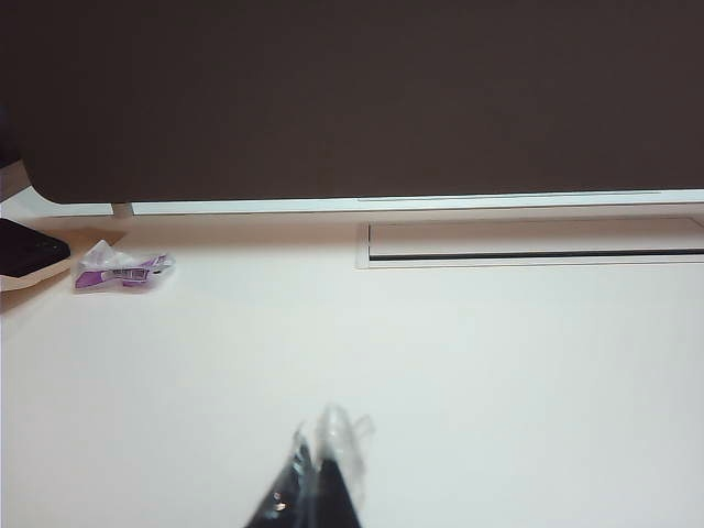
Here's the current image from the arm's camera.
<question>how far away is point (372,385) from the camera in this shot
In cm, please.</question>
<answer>34.8cm</answer>
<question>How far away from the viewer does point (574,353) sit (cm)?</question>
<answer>37.1cm</answer>
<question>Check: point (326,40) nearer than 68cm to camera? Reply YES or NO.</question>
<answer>YES</answer>
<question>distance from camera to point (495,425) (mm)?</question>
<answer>312mm</answer>
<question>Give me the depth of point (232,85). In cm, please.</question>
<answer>53.9cm</answer>
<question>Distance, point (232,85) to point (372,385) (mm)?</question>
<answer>367mm</answer>
